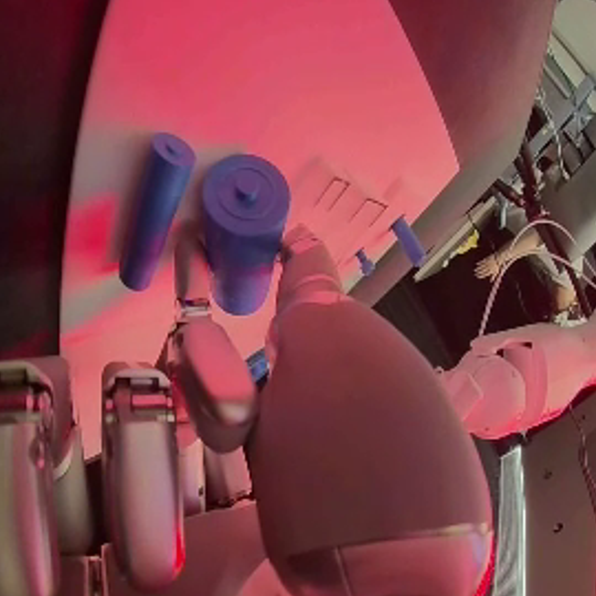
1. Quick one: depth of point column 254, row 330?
0.285 meters
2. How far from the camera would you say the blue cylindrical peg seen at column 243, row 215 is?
0.101 meters
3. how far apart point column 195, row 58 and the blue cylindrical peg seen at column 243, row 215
0.044 meters
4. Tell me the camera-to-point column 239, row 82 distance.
0.088 meters
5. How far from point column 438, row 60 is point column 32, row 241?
0.208 meters
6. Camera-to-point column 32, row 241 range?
0.073 meters
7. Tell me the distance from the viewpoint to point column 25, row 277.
0.078 meters
